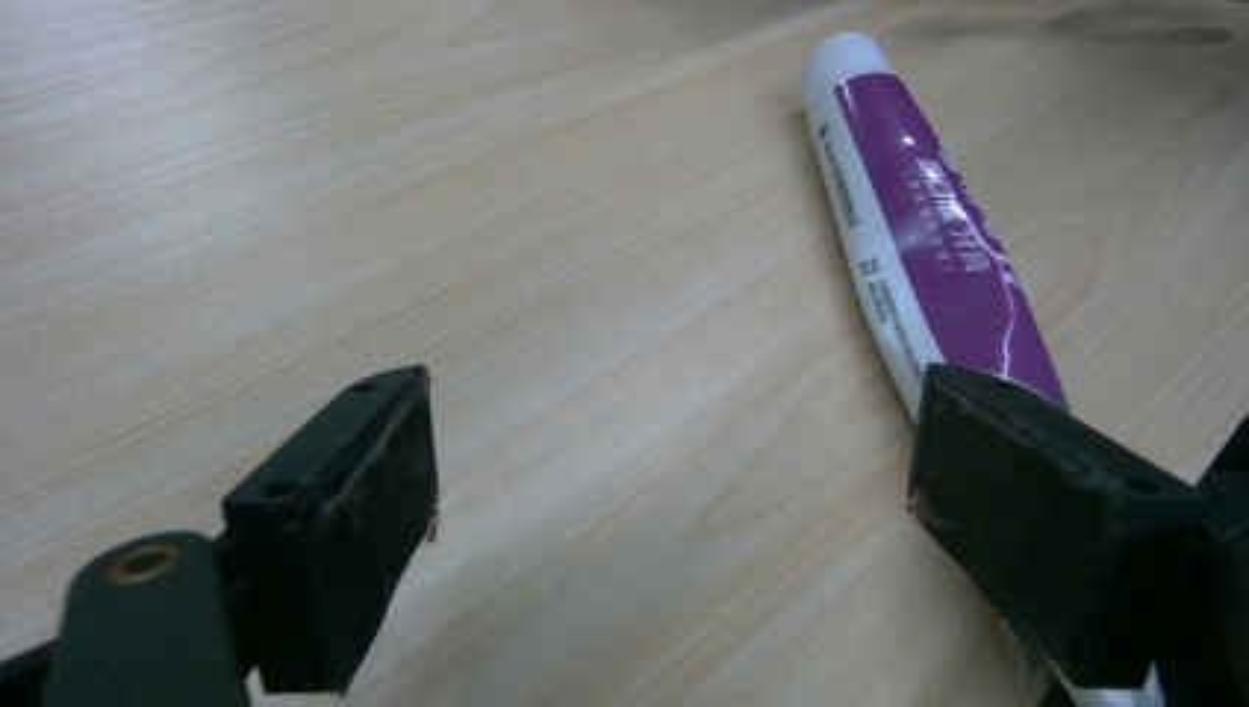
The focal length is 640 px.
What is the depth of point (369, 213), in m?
0.168
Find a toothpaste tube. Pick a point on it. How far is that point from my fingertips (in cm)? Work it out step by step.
Where the fingertips would meet: pixel (679, 396), depth ≈ 11.4 cm
Toothpaste tube: pixel (929, 251), depth ≈ 16.0 cm
Forward = object depth - fingertip depth = 16.0 - 11.4 = 4.6 cm
Right of the fingertips ≈ 6.7 cm
Down from the fingertips ≈ -3.3 cm
Straight-line distance = sqrt(forward^2 + right^2 + down^2) = sqrt(4.6^2 + 6.7^2 + (-3.3)^2) = 8.8 cm
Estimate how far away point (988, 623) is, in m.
0.132
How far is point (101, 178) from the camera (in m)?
0.162
